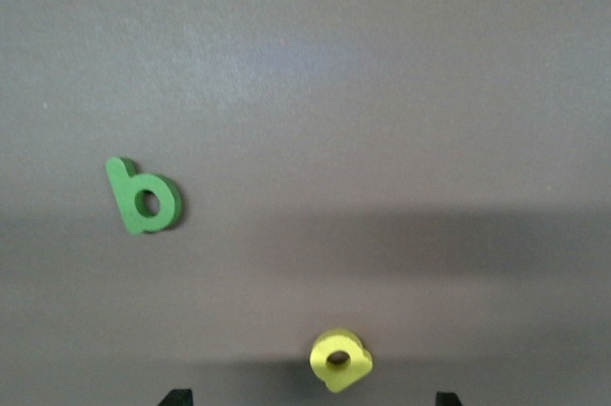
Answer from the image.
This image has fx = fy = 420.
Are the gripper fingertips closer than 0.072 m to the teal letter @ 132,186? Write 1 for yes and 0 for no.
0
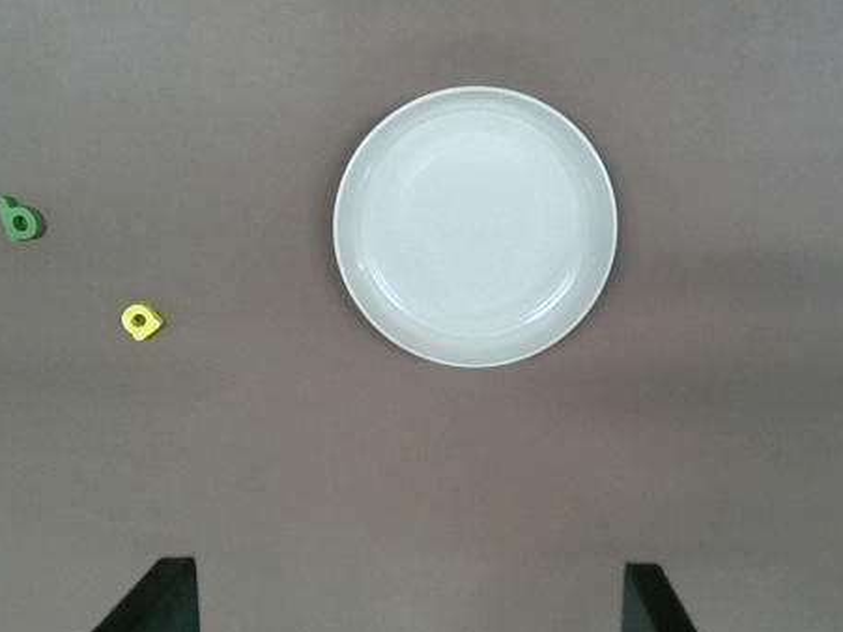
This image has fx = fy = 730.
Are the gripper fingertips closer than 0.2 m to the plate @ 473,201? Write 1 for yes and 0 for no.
0
